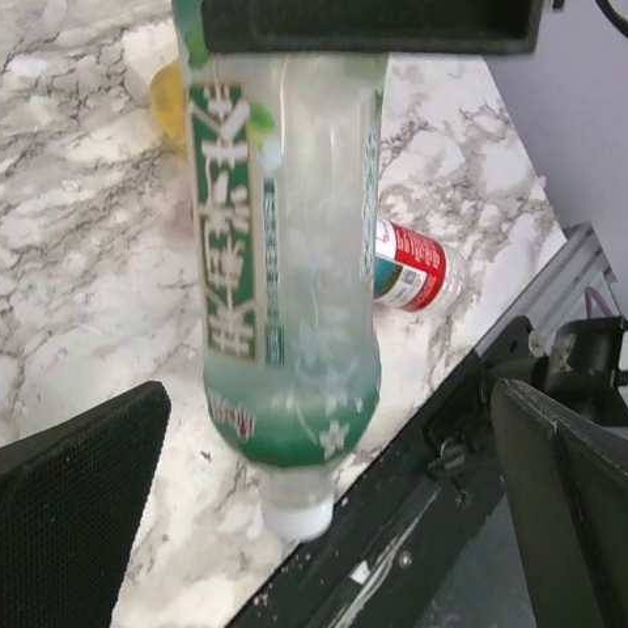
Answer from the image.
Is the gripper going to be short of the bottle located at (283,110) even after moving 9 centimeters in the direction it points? nope
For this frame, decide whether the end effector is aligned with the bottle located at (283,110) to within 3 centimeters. nope
